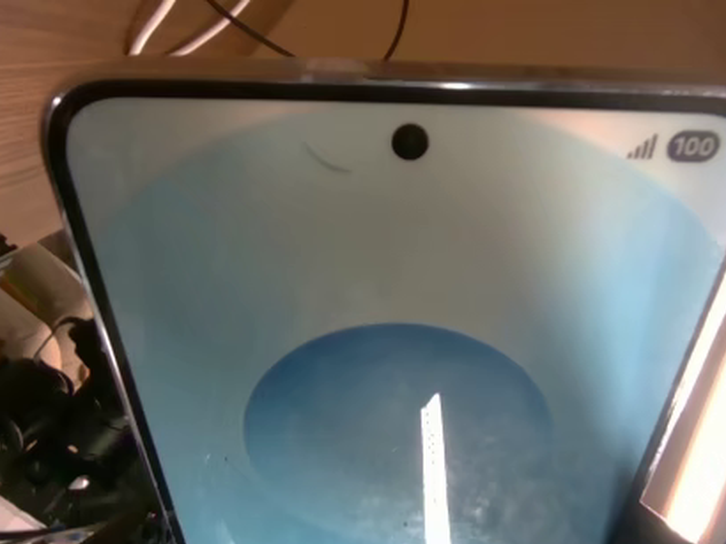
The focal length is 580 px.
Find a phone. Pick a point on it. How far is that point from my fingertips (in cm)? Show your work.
Where the fingertips would meet: at (386, 523), depth ≈ 9.5 cm
Phone: at (413, 259), depth ≈ 6.2 cm
Forward = object depth - fingertip depth = 6.2 - 9.5 = -3.3 cm
Right of the fingertips ≈ 0.3 cm
Down from the fingertips ≈ -4.0 cm
Total distance = √(forward² + right² + down²) = √((-3.3)² + 0.3² + (-4.0)²) = 5.2 cm
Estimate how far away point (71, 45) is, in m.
0.400
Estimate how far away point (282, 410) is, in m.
0.073
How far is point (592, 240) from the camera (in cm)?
6.0
